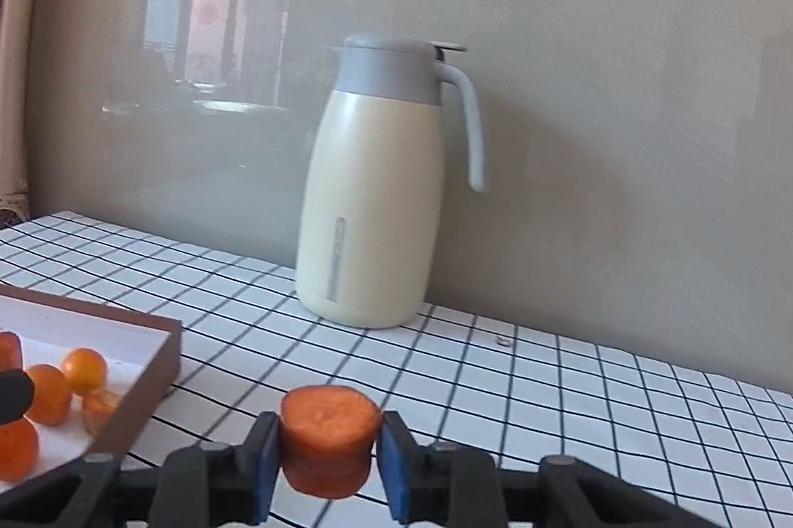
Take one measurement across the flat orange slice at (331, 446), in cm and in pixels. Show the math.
Real size ≈ 3.2 cm
Edges: (331, 385), (331, 499)
Size in pixels = 499 − 385 = 114 px
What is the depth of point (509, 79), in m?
0.51
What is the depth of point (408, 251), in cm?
48.7
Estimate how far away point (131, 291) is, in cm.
52.2
